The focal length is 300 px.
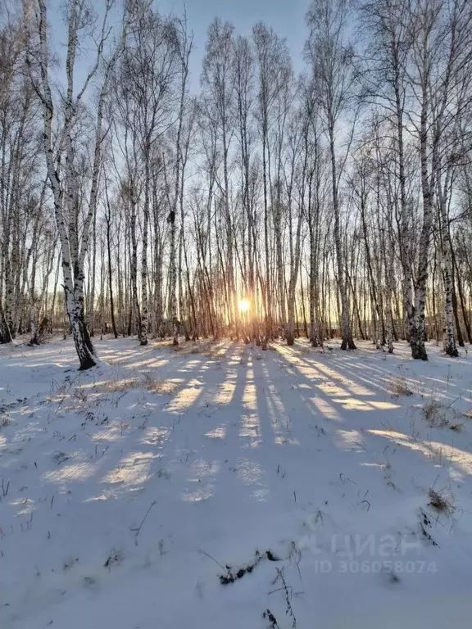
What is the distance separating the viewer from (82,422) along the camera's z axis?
14.4 feet

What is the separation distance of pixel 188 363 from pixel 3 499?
22.2 feet

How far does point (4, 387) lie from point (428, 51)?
14.5 m

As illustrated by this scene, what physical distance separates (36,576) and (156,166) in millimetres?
18171

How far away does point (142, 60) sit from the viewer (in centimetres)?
1253

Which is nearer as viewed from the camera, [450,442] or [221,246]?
[450,442]

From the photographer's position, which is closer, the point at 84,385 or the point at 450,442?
the point at 450,442

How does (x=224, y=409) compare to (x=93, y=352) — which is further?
(x=93, y=352)

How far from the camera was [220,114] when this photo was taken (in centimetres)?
1551

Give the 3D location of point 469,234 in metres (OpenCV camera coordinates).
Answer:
(16.68, -5.72, 21.23)

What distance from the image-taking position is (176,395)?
19.2 ft

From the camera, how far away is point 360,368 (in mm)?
9180

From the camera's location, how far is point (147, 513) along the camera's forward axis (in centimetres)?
271

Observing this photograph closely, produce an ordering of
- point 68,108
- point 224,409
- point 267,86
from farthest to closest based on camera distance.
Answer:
point 267,86 → point 68,108 → point 224,409

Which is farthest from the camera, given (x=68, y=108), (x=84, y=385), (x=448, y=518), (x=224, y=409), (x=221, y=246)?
(x=221, y=246)

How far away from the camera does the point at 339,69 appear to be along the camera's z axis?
13.2 metres

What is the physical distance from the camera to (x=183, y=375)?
25.5 feet

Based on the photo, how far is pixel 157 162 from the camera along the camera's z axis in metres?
16.7

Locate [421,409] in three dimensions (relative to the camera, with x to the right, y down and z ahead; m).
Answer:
(3.20, 1.65, 5.12)

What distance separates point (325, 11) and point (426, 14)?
6.43 meters

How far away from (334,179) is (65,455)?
14167 mm

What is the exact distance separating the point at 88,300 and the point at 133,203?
1827 centimetres

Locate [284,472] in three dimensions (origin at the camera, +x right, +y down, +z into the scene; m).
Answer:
(0.55, 1.77, 3.33)
